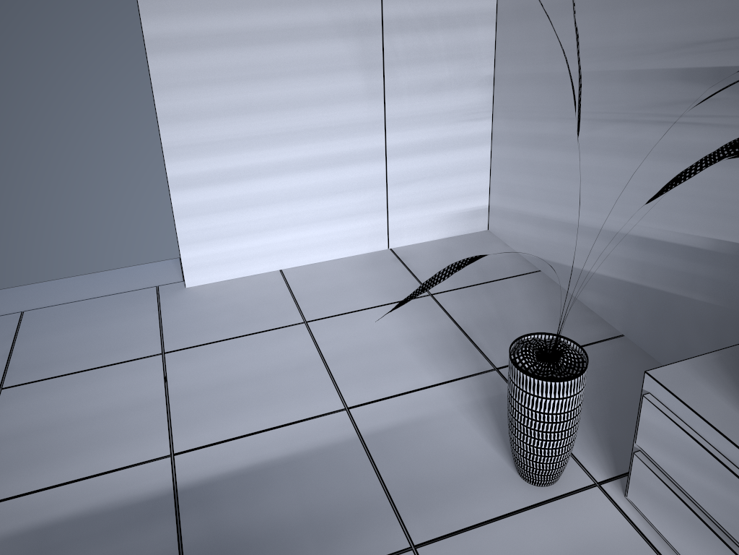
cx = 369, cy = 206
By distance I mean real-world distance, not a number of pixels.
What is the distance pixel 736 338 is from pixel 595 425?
1.77ft

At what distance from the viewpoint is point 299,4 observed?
2.82 m

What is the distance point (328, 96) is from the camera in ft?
9.89

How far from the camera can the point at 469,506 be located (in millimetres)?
1863

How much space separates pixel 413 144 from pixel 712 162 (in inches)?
71.8

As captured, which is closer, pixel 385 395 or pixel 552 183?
pixel 385 395

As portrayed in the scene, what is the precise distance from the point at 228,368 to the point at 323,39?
59.1 inches

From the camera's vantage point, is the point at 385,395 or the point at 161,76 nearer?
the point at 385,395

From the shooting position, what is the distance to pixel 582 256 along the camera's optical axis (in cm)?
280

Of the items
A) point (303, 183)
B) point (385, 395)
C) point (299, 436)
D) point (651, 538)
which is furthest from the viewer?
point (303, 183)

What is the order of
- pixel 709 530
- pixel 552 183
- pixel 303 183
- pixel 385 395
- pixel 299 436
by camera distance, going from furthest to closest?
pixel 303 183 → pixel 552 183 → pixel 385 395 → pixel 299 436 → pixel 709 530

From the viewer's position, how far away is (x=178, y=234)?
301 centimetres

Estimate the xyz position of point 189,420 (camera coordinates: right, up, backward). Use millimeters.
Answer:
(-634, -754, -2240)

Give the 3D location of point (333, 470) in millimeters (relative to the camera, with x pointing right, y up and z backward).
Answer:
(-113, -832, -2005)

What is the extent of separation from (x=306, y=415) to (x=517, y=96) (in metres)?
1.80

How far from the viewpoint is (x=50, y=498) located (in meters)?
1.95

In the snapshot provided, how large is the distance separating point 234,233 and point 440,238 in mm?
1131

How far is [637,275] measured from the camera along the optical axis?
2486 millimetres

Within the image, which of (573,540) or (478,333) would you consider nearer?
(573,540)

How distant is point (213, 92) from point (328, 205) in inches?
31.5

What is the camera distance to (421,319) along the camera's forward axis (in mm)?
2788

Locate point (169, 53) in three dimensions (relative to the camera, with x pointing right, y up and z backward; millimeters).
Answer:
(-854, 651, -2713)

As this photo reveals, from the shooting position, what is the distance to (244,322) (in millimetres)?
2813
